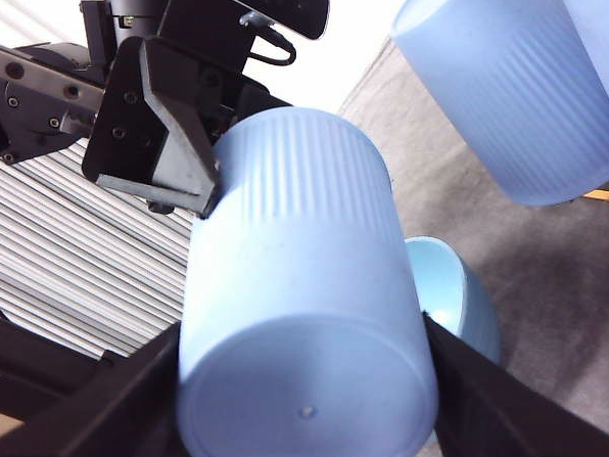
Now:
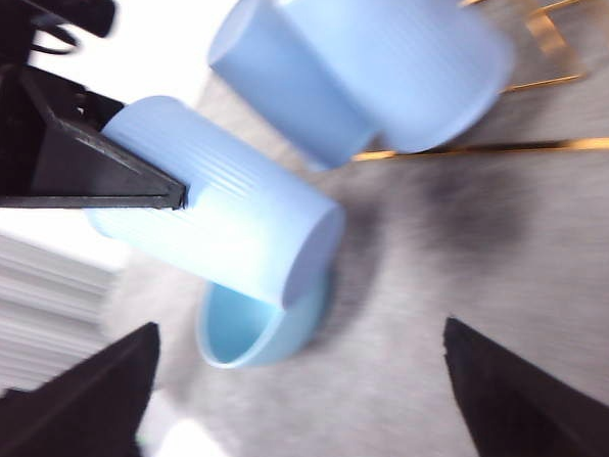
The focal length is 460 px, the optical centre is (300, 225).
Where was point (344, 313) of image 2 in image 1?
hidden
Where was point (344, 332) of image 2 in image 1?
hidden
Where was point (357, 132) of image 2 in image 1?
[592, 161]
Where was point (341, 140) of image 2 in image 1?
[563, 169]
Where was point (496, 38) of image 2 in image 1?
out of view
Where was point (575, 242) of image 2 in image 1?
out of view
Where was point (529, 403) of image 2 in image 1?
on the gripper
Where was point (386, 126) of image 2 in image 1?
out of view
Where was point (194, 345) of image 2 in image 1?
hidden
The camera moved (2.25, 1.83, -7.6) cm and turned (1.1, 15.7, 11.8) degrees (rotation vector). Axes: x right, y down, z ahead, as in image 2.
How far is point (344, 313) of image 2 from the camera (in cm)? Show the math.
In image 1: hidden, so can't triangulate
Depth by eye ~ 32.3 cm
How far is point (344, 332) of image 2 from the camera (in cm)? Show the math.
In image 1: hidden, so can't triangulate
Depth by eye ~ 31.6 cm
